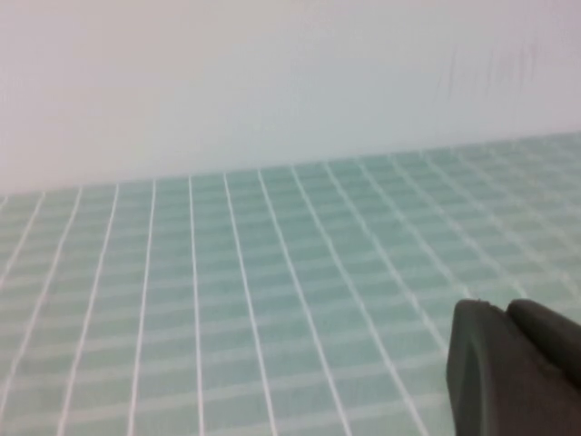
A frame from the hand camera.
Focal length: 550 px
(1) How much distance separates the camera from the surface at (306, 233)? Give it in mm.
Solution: 616
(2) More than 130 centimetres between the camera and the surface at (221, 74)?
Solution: No.
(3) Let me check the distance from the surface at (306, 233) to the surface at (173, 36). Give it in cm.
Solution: 29.3
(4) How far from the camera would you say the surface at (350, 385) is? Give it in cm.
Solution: 40.9
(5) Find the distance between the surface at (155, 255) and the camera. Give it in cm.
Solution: 59.7
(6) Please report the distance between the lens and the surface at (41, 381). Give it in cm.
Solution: 43.7
